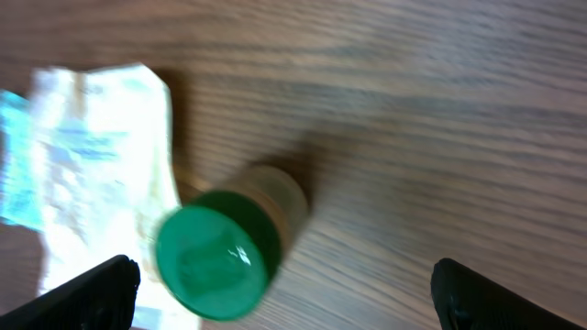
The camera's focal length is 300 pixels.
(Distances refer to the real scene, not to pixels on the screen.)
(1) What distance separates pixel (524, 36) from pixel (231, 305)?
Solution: About 0.202m
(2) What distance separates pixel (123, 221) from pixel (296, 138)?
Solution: About 0.147m
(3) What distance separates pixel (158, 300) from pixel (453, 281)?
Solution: About 0.251m
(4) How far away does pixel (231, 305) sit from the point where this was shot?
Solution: About 0.142m
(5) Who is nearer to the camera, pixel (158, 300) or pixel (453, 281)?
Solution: Pixel (453, 281)
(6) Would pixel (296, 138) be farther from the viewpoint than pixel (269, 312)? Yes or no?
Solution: No
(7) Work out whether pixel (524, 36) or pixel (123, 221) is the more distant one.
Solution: Pixel (123, 221)
